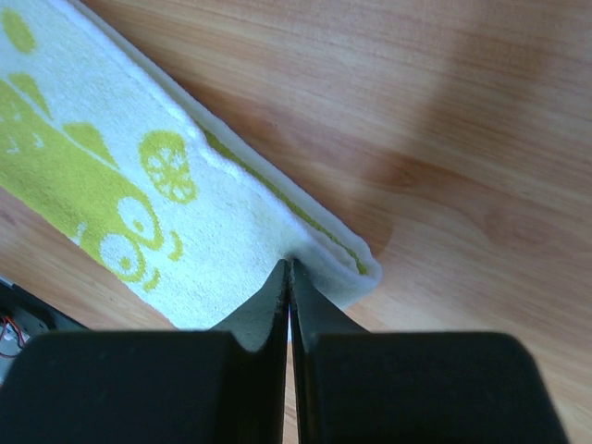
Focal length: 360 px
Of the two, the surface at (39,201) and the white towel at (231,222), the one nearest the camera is the white towel at (231,222).
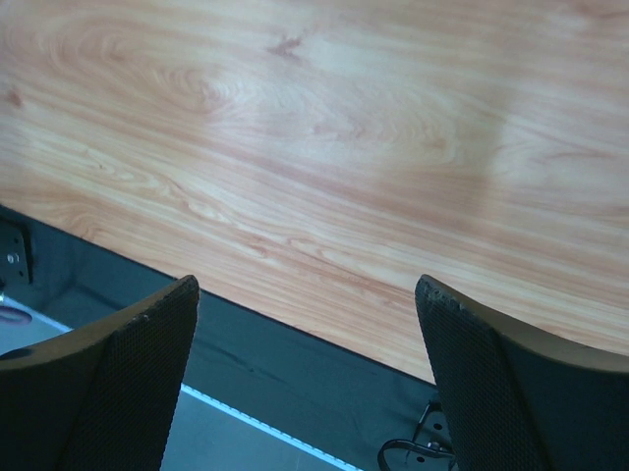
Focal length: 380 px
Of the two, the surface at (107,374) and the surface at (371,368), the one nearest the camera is the surface at (107,374).
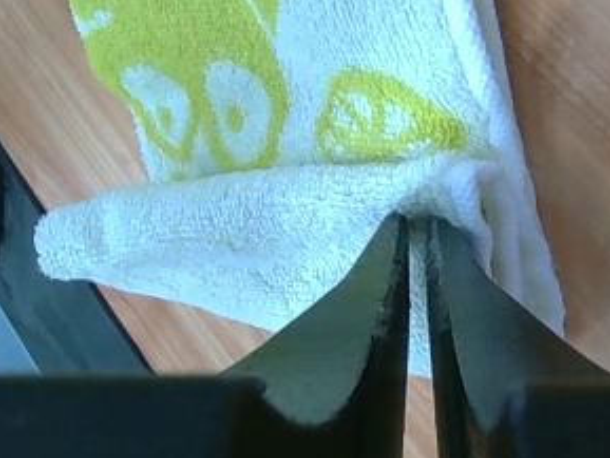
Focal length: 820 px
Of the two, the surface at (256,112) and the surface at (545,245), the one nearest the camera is the surface at (545,245).
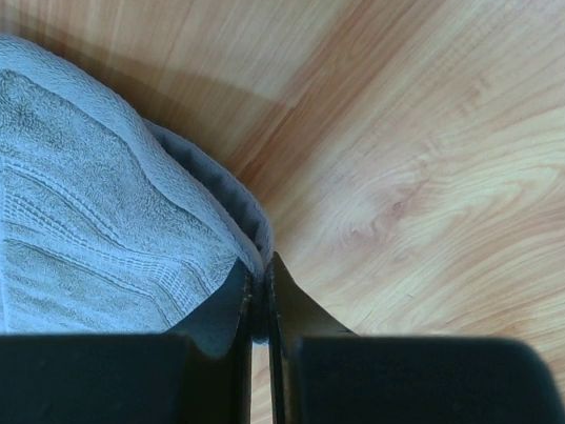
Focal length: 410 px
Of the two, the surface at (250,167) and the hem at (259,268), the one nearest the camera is the hem at (259,268).
